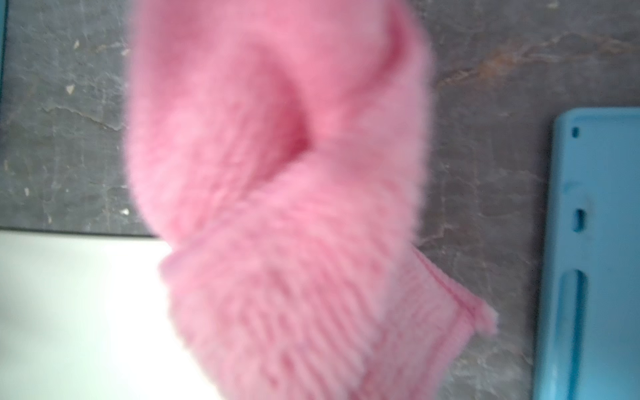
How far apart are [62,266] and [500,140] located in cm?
25.5

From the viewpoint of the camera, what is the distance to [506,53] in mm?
104

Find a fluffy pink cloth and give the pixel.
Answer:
(277, 173)

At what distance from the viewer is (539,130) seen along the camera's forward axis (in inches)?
4.04

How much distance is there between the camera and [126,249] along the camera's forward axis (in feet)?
0.43

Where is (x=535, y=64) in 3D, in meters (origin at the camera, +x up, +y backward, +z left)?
(0.057, -0.103, -0.101)

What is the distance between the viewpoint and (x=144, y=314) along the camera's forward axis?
0.427ft

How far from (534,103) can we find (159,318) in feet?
0.72

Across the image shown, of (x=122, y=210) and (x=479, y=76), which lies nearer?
(x=479, y=76)

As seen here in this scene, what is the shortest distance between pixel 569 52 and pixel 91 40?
0.25 metres

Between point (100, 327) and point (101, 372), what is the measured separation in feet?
0.09

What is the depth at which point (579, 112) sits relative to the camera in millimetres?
98

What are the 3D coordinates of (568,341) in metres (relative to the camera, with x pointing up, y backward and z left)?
(-0.061, -0.101, -0.114)

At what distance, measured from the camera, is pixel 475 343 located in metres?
0.11

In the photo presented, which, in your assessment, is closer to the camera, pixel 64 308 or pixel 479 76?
pixel 479 76

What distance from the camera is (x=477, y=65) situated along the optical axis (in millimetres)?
106

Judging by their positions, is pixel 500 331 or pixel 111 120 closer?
pixel 500 331

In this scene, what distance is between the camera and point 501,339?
0.11 m
